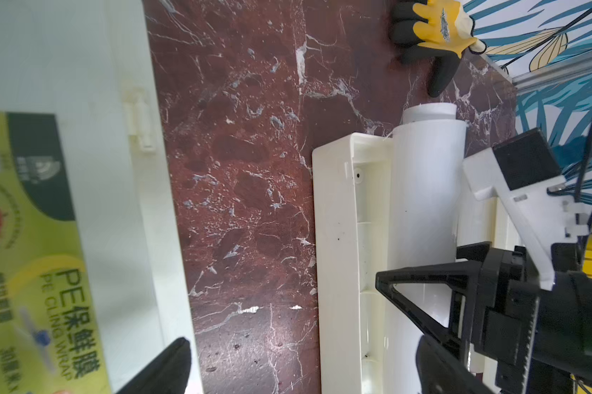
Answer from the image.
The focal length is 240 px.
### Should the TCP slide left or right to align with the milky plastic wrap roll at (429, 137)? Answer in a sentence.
The answer is right.

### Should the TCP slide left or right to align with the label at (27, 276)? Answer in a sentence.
The answer is left.

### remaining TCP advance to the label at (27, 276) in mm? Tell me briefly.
6 mm from the fingertips.

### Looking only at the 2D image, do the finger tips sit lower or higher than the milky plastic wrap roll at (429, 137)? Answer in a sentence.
In the 2D image, the finger tips appear lower than the milky plastic wrap roll at (429, 137).

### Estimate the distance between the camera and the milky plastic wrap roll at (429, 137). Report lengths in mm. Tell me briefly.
182 mm, roughly.

